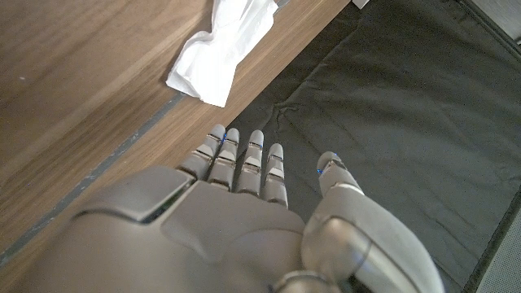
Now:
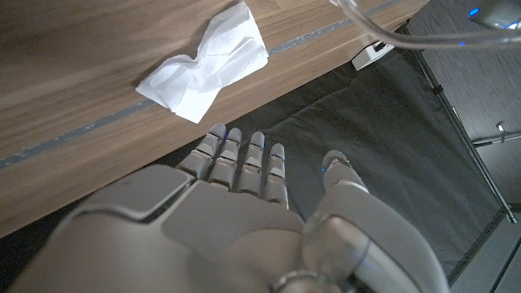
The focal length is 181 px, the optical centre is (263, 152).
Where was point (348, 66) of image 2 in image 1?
[349, 7]
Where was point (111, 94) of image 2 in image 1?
[146, 95]
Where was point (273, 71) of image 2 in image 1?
[279, 33]
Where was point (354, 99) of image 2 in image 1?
[365, 40]
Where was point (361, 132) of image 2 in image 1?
[381, 72]
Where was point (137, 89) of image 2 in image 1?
[168, 83]
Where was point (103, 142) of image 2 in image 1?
[148, 151]
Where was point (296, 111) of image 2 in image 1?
[308, 74]
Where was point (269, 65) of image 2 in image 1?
[275, 26]
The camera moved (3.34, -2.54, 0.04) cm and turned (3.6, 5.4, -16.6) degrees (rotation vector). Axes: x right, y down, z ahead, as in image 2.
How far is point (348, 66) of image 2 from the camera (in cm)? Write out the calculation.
Same point in image 1: (349, 7)
Lens distortion: small, but non-square pixels can throw off triangulation
Estimated depth ≈ 67.1 cm
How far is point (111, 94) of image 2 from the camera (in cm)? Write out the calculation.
Same point in image 1: (146, 95)
Lens distortion: small
With the camera's turn undone = (146, 95) rotated by (-3.6, -5.4, 16.6) degrees = (145, 69)
Shift in x = 145 - 111 = 34 px
Pixels from centre = 145 - 263 = -118 px
Depth = (focal length × move right - pixels from centre × move ahead) / shift = (181 × 3.34 - (-118) × 0.04) / 34 = (604.54 - (-4.72)) / 34 = 609.26 / 34 = 17.9 cm
